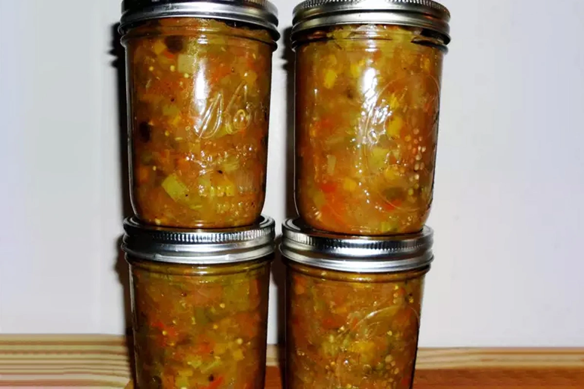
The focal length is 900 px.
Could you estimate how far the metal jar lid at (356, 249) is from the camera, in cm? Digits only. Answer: 50.7
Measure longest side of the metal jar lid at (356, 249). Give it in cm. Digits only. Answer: 8.8
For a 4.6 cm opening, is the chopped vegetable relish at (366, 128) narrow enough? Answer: no
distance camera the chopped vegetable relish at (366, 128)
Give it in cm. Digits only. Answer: 50.1
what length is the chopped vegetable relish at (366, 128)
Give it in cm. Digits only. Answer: 11.9
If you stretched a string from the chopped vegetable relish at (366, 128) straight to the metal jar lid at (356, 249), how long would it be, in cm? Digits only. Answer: 6.9
